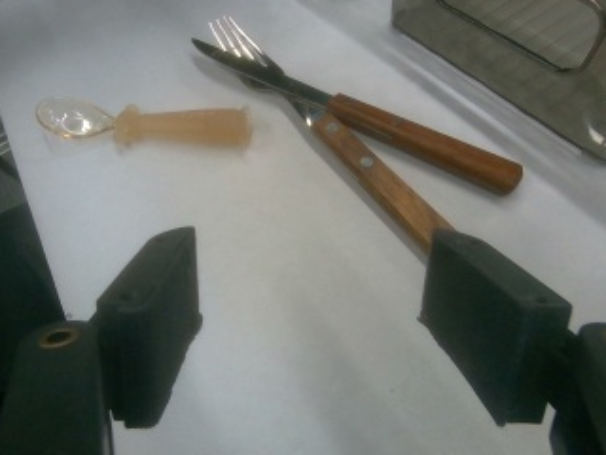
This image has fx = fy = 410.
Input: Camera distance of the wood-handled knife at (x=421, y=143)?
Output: 20.0 centimetres
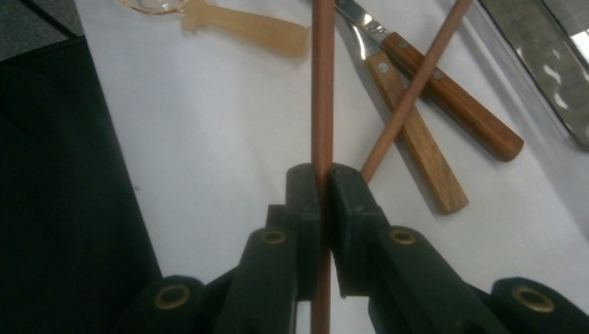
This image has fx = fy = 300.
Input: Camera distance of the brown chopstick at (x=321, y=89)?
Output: 8.6 centimetres
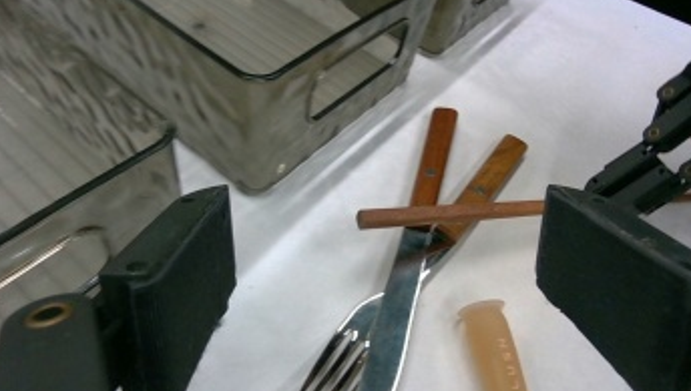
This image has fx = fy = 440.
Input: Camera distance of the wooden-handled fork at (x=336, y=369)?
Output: 17.7 centimetres
